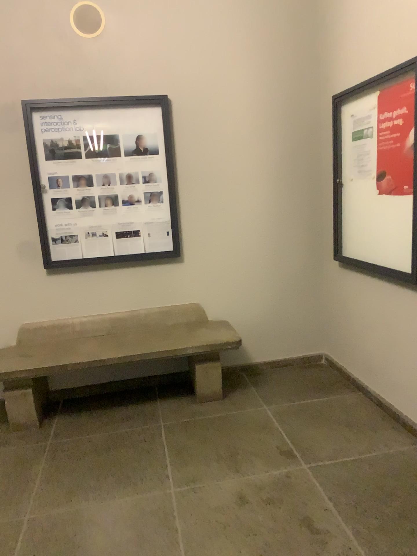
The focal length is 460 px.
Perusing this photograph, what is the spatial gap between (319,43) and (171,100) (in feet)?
3.79

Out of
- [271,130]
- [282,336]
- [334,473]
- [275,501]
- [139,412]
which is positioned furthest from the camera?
[282,336]

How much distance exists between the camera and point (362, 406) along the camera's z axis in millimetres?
2941

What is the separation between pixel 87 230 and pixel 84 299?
51 centimetres

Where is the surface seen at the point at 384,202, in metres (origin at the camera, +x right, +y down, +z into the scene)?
(1.03, -0.41, 2.68)

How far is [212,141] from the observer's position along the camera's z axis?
3.32 meters

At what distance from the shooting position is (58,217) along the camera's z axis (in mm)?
3213

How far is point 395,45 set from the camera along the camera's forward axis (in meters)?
2.42

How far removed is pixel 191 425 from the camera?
112 inches

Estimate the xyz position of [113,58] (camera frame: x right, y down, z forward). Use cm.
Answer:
(-64, -144, 311)

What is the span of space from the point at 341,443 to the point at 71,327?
6.42 ft

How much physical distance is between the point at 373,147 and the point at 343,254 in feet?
2.71

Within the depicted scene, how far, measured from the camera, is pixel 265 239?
350 cm

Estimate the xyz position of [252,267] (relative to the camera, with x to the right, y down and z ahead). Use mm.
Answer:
(340, -36, 3518)

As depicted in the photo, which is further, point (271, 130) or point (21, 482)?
point (271, 130)

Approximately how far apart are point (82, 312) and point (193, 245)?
0.95 meters

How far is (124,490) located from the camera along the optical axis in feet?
7.43

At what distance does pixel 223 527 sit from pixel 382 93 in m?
2.38

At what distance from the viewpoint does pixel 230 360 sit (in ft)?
11.9

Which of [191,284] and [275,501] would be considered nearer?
[275,501]

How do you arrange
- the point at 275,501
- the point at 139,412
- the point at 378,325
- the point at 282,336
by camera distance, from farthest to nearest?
the point at 282,336 → the point at 139,412 → the point at 378,325 → the point at 275,501

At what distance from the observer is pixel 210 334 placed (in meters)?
3.22

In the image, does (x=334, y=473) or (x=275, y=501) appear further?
(x=334, y=473)
